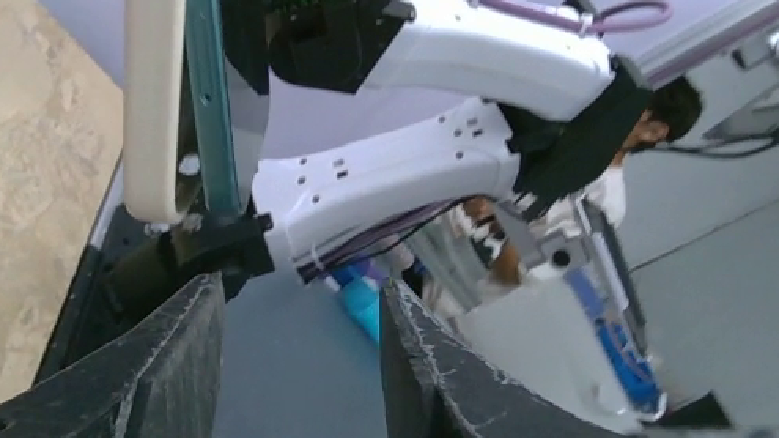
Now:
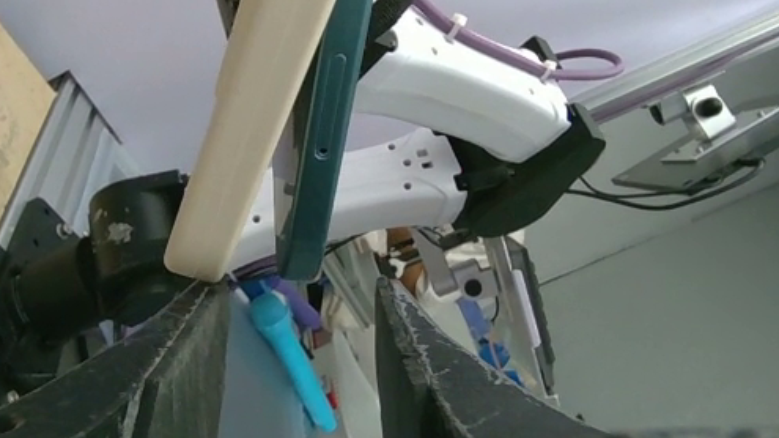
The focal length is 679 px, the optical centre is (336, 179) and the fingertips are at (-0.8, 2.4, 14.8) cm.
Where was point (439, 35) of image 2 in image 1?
[463, 1]
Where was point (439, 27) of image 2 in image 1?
out of view
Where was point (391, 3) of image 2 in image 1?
out of view
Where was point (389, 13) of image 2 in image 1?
out of view
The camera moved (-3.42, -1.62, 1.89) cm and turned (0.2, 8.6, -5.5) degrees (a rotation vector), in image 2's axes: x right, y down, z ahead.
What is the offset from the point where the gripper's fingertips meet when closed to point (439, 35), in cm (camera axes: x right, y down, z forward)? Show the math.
Same point in image 1: (463, 1)
Lens distortion: small
With the camera's turn undone = (463, 1) rotated by (-0.2, -8.6, 5.5) degrees = (376, 15)
Shift in x = 376 - 439 = -63 px
Pixels from centre = 376 - 336 = 40 px
Depth = (focal length * move right - pixels from centre * move ahead) / shift = (679 * (-3.42) - 40 * 1.89) / (-63) = (-2322.18 - 75.6) / (-63) = -2397.78 / (-63) = 38.1 cm
Right of the camera = (x - centre x) * depth / focal length = (439 - 336) * 38.1 / 679 = 5.8 cm
Down from the camera = (y - centre y) * depth / focal length = (35 - 179) * 38.1 / 679 = -8.1 cm
From the fingertips = (right, down, depth) - fingertips = (5.8, -8.1, 38.1) - (-0.8, 2.4, 14.8) = (6.6, -10.5, 23.3) cm
Would closing now pinch that exact spot? no
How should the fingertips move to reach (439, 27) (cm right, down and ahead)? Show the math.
Same point in image 1: out of view, so can't triangulate
Depth ≈ 38.0 cm
Right of the camera = (x - centre x) * depth / focal length = (439 - 336) * 38.0 / 679 = 5.8 cm
Down from the camera = (y - centre y) * depth / focal length = (27 - 179) * 38.0 / 679 = -8.5 cm
From the fingertips = (right, down, depth) - fingertips = (5.8, -8.5, 38.0) - (-0.8, 2.4, 14.8) = (6.6, -10.9, 23.2) cm
Would closing now pinch that exact spot? no
